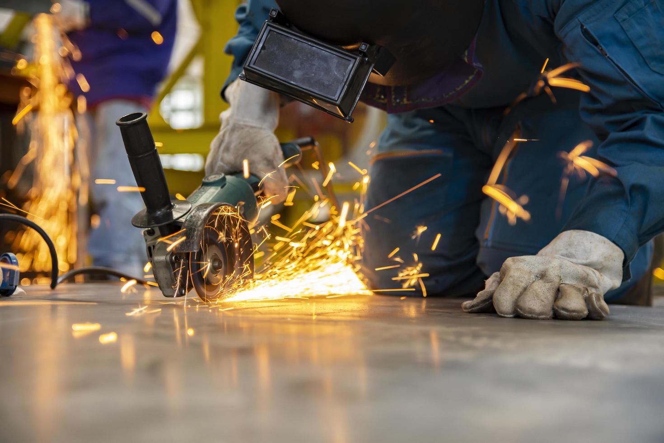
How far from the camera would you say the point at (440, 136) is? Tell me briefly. Approximately 154cm.
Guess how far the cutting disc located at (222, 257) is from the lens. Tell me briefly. 111cm.
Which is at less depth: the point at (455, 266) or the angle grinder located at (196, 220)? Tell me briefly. The angle grinder located at (196, 220) is in front.
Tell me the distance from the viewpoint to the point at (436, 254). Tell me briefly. It's about 157cm away.
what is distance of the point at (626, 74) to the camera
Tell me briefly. The camera is 106cm from the point at (626, 74).
